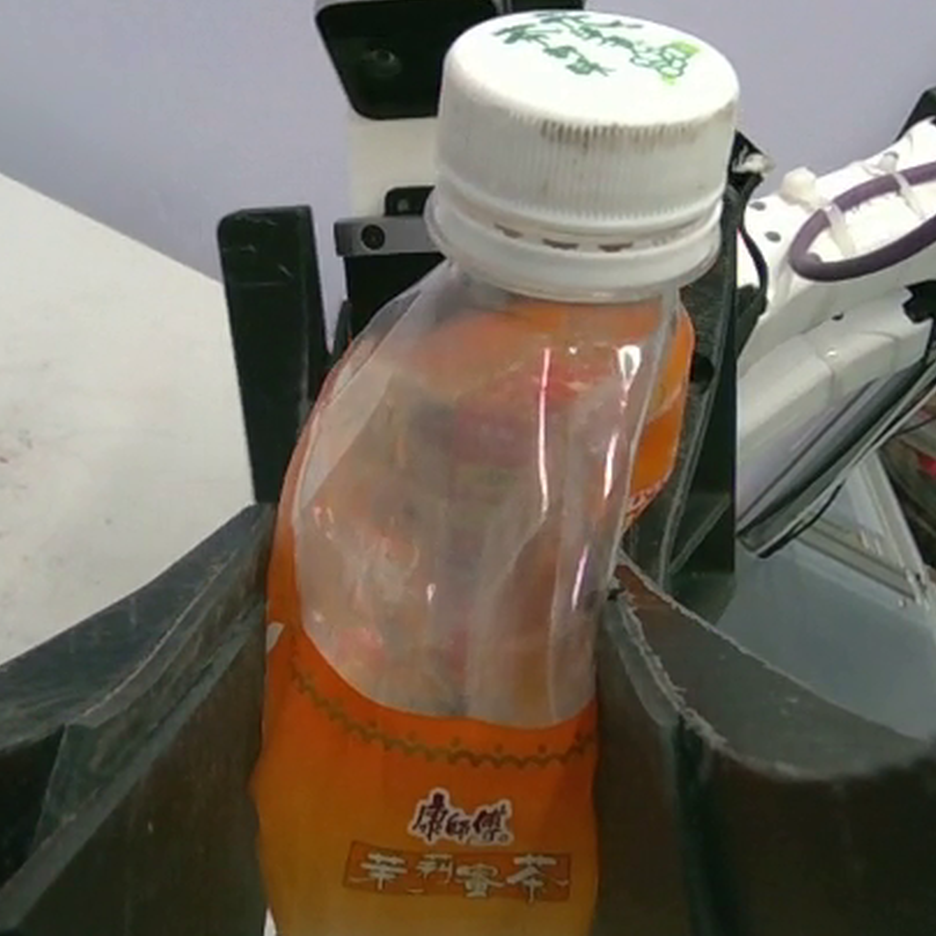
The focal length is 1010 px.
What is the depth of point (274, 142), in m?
0.765
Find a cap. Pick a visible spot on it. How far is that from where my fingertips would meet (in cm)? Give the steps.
Where the fingertips would meet: at (423, 531), depth ≈ 14.9 cm
Cap: at (589, 98), depth ≈ 9.6 cm
Forward = object depth - fingertip depth = 9.6 - 14.9 = -5.3 cm
Right of the fingertips ≈ 1.8 cm
Down from the fingertips ≈ -4.8 cm
Distance = sqrt(forward^2 + right^2 + down^2) = sqrt((-5.3)^2 + 1.8^2 + (-4.8)^2) = 7.4 cm
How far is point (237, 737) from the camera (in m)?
0.106
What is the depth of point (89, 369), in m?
0.633
